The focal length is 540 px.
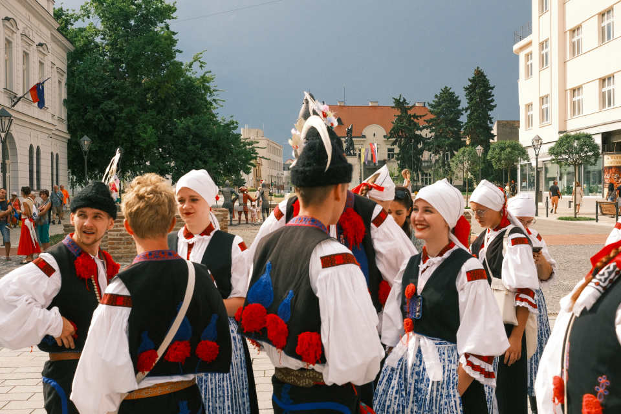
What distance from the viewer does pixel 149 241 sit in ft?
7.52

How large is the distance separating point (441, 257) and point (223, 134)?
105ft

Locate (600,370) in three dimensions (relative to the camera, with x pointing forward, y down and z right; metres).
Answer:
(1.58, 0.48, 0.86)

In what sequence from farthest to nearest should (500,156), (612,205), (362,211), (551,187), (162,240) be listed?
1. (500,156)
2. (551,187)
3. (612,205)
4. (362,211)
5. (162,240)

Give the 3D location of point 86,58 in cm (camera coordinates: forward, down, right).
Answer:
(3559, -988, -1491)

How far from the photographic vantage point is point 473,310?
8.77 feet

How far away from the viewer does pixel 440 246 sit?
293 cm

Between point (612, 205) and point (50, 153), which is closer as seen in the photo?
point (612, 205)

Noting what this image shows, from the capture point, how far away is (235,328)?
3221 millimetres

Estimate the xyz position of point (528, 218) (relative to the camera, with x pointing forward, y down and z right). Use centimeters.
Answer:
(455, 10, 185)

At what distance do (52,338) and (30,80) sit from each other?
30857 millimetres

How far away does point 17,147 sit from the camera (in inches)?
1051

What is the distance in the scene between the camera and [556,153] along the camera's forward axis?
27172 mm

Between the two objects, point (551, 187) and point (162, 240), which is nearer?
point (162, 240)

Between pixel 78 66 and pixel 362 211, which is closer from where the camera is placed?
pixel 362 211

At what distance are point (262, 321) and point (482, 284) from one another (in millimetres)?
1184

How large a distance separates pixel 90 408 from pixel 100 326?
12.5 inches

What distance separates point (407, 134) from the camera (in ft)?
256

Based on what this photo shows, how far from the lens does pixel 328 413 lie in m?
2.19

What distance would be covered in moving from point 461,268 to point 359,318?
978 millimetres

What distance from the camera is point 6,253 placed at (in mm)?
14070

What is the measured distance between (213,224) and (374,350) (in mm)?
1887

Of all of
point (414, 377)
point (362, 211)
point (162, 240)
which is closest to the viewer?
point (162, 240)
